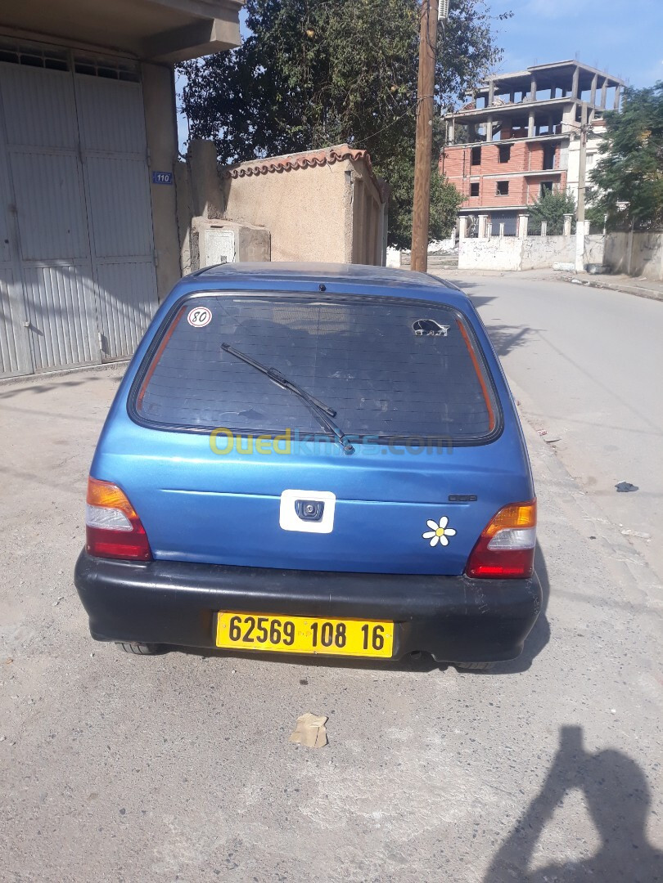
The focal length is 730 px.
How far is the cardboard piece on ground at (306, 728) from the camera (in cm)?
284.6
